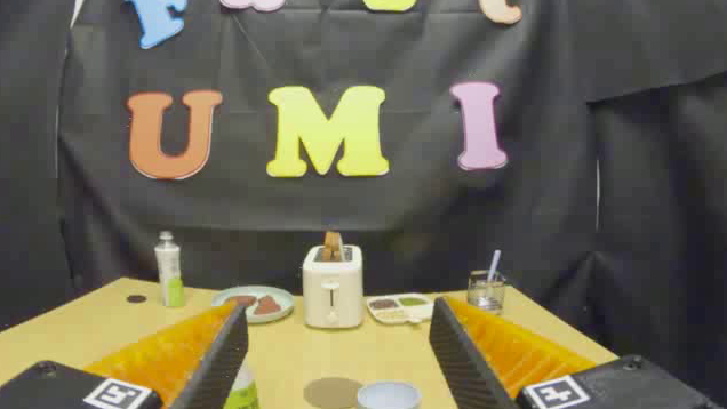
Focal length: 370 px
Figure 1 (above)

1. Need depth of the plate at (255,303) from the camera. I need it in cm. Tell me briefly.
83.6 cm or so.
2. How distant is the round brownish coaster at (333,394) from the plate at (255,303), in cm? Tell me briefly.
About 41.7 cm apart.
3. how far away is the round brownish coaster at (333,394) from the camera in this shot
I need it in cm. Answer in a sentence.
The camera is 48.3 cm from the round brownish coaster at (333,394).
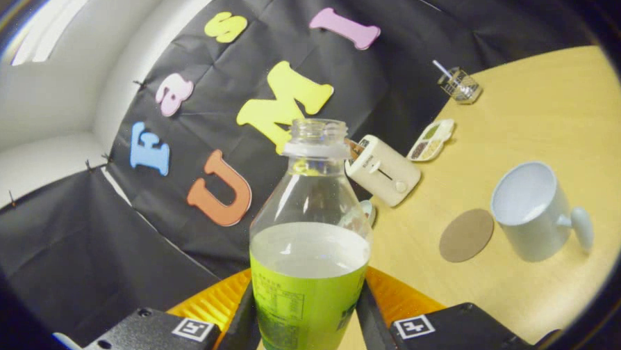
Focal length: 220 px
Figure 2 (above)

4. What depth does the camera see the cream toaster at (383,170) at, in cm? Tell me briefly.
51.0 cm or so.
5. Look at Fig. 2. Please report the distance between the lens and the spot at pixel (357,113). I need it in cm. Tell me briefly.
Around 76.5 cm.
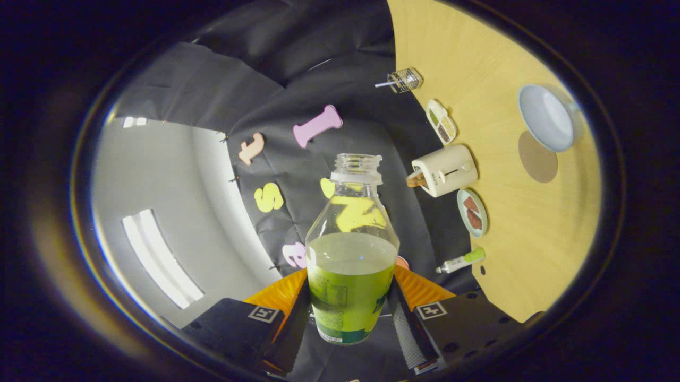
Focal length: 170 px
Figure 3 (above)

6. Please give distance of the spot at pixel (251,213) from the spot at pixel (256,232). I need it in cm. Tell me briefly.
Roughly 16.9 cm in a straight line.
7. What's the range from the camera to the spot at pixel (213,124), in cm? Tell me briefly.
Maybe 88.4 cm.
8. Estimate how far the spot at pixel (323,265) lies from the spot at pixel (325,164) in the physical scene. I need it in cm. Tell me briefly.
Roughly 79.2 cm in a straight line.
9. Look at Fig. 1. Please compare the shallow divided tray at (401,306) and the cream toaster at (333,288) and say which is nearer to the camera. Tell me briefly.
That's the cream toaster.
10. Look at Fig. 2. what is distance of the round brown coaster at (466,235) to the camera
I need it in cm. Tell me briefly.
Around 26.4 cm.
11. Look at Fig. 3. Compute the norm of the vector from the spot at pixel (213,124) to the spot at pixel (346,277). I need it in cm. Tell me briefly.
143.3 cm
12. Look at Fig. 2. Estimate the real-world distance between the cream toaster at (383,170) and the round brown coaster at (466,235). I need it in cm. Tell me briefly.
The distance is about 28.0 cm.
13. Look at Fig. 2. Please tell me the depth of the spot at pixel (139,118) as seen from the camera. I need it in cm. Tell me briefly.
Looks like 91.6 cm.
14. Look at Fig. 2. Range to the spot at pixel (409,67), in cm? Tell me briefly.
It's about 69.4 cm away.
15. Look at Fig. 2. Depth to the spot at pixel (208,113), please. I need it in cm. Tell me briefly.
It's 86.9 cm away.
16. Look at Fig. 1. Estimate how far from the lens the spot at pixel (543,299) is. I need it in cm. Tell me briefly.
That's 107.1 cm.
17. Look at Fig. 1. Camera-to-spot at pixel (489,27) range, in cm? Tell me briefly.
Close to 102.0 cm.
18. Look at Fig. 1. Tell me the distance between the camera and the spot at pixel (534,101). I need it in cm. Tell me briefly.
That's 103.6 cm.
